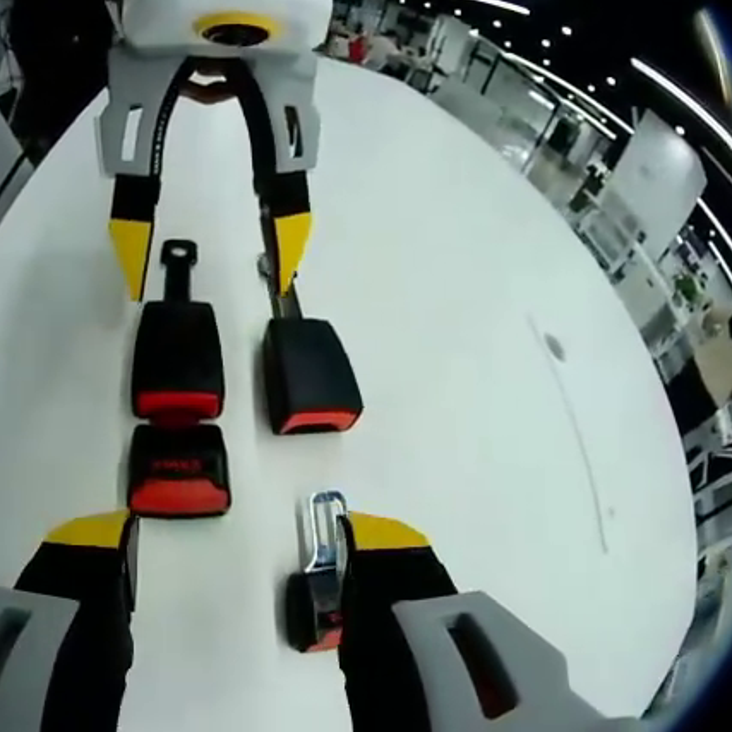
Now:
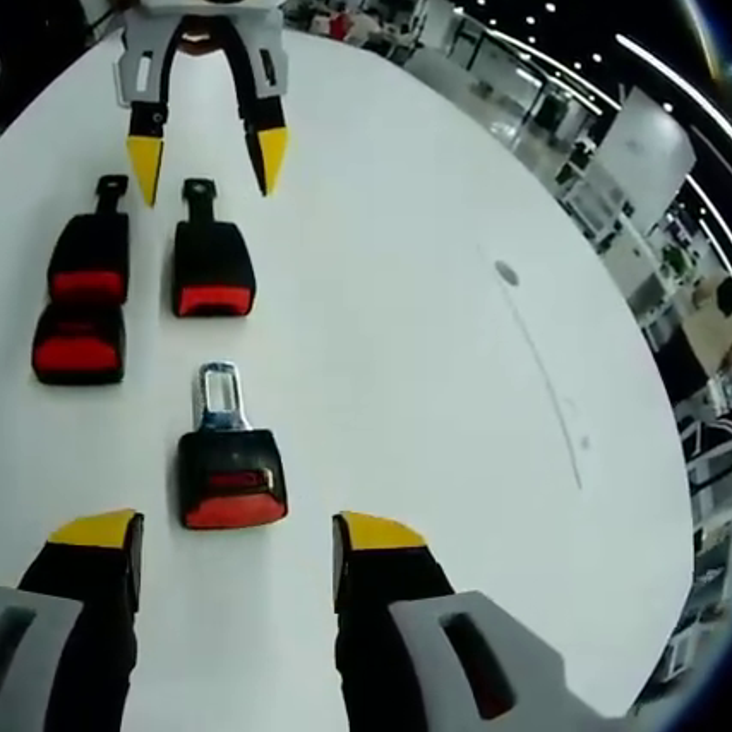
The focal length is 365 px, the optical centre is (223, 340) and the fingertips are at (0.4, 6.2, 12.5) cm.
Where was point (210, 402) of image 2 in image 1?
[316, 531]
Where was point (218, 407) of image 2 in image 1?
[323, 541]
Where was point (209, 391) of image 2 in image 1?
[316, 526]
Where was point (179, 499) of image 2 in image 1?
[286, 627]
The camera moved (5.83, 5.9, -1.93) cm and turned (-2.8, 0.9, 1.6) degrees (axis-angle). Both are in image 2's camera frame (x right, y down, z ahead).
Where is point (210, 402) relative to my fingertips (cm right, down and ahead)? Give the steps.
In image 1: (316, 531)
Lens distortion: too large to triangulate
Depth by eye ~ 19.9 cm
Right of the camera = (x - centre x) * depth / focal length = (210 - 223) * 19.9 / 365 = -0.7 cm
Down from the camera = (y - centre y) * depth / focal length = (402 - 340) * 19.9 / 365 = 3.4 cm
From the fingertips = (right, down, depth) - fingertips = (-0.7, 3.4, 19.9) - (0.4, 6.2, 12.5) = (-1.1, -2.8, 7.4) cm
Between the fingers? no
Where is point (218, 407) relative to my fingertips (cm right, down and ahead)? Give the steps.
In image 1: (323, 541)
Lens distortion: too large to triangulate
Depth by eye ~ 19.9 cm
Right of the camera = (x - centre x) * depth / focal length = (218 - 223) * 19.9 / 365 = -0.3 cm
Down from the camera = (y - centre y) * depth / focal length = (407 - 340) * 19.9 / 365 = 3.7 cm
From the fingertips = (right, down, depth) - fingertips = (-0.3, 3.7, 19.9) - (0.4, 6.2, 12.5) = (-0.7, -2.5, 7.4) cm
Between the fingers? no
